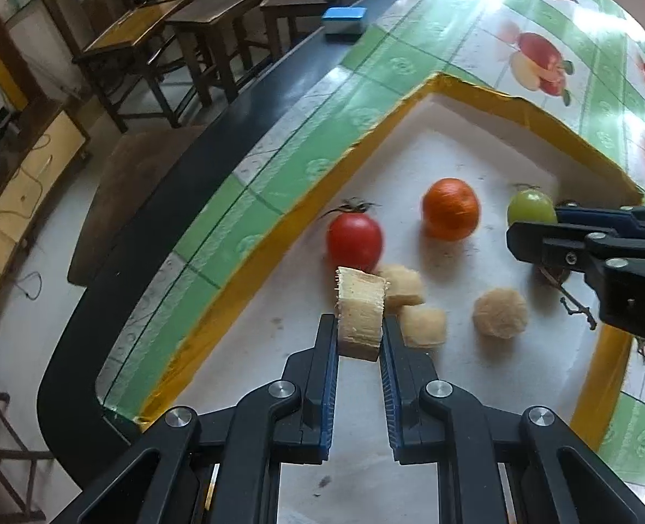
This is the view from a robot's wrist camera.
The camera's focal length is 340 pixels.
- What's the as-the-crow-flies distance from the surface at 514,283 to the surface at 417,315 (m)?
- That's roughly 0.076 metres.
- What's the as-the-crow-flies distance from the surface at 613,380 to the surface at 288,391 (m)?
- That's roughly 0.164 metres.
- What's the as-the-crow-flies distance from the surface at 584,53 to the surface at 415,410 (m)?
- That's roughly 0.423 metres.
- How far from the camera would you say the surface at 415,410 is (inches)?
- Roughly 3.0 inches from the viewpoint.
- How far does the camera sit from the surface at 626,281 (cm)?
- 5.7 centimetres or so.
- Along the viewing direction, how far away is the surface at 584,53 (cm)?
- Its depth is about 24.1 centimetres.
